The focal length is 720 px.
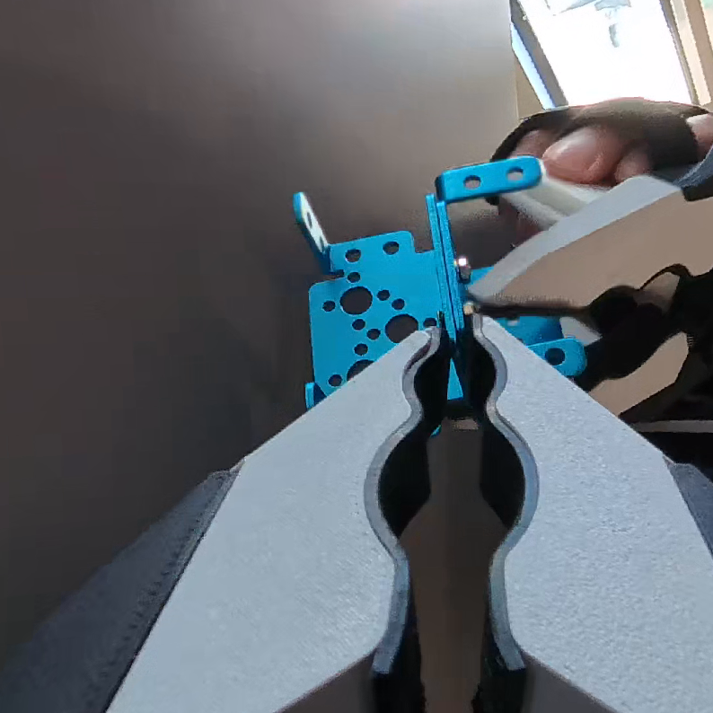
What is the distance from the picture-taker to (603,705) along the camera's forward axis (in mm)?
62

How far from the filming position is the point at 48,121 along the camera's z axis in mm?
148

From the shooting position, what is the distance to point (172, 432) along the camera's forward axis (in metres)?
0.150

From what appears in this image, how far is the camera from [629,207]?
17.0 centimetres

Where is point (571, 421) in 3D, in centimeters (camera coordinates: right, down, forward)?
(3.2, 1.0, 10.0)

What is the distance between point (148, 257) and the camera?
0.519ft

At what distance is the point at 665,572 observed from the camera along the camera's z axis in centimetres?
7.4

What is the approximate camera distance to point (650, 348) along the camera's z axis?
0.211 metres

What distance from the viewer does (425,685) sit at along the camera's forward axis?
0.642 ft

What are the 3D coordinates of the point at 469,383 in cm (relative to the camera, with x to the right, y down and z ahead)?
(2.1, 0.5, 12.9)

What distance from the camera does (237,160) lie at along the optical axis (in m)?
0.194
